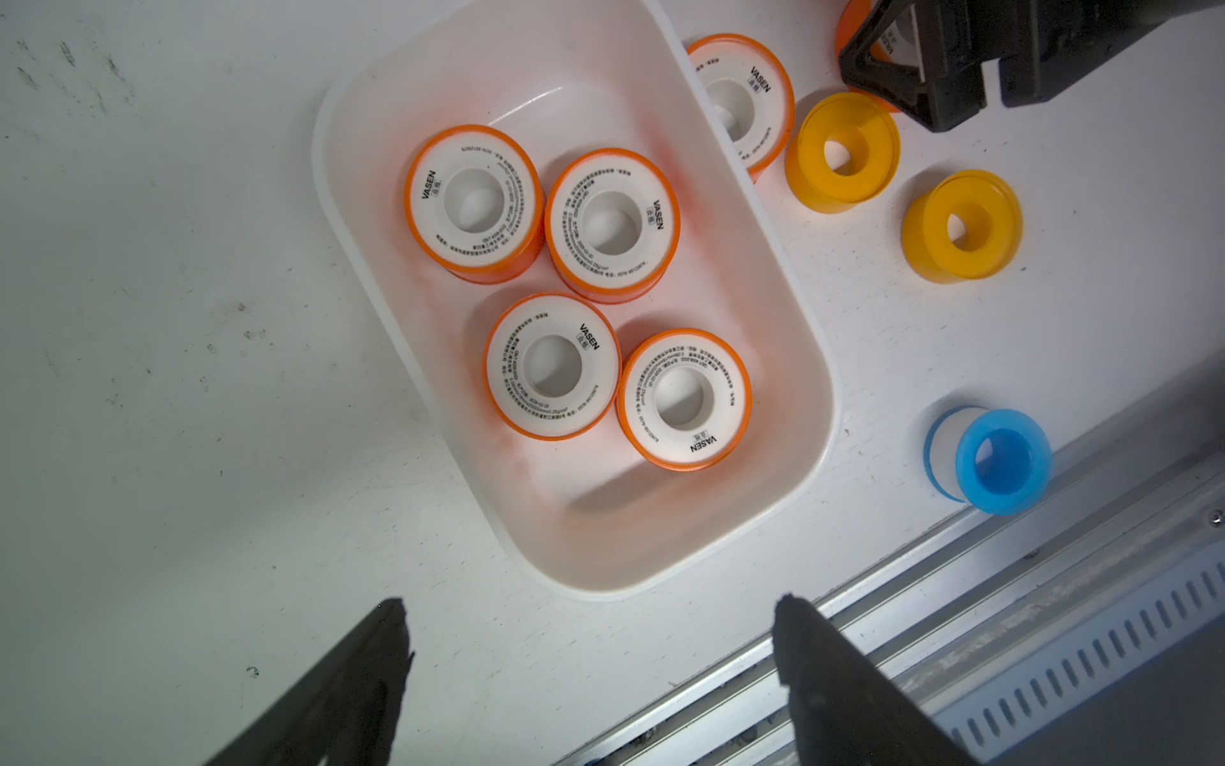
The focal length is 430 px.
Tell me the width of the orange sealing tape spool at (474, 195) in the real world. About 0.070 metres.
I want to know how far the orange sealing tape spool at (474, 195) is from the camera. About 0.232 metres.
